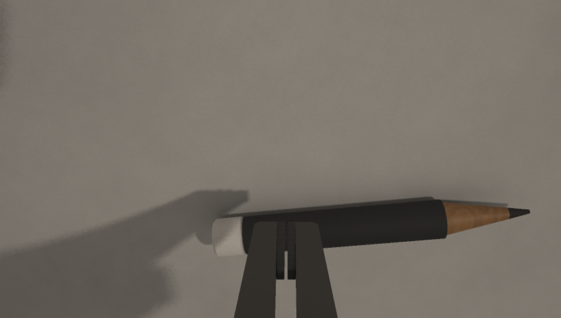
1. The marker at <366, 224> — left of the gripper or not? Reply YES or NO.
NO
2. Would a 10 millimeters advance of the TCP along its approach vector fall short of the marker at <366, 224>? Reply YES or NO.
YES
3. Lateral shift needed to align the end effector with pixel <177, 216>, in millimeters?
44 millimeters to the left
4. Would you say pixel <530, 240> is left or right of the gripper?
right
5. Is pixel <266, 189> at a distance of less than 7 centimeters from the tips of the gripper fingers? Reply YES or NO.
YES
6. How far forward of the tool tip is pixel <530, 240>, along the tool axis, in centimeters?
3.4 centimeters
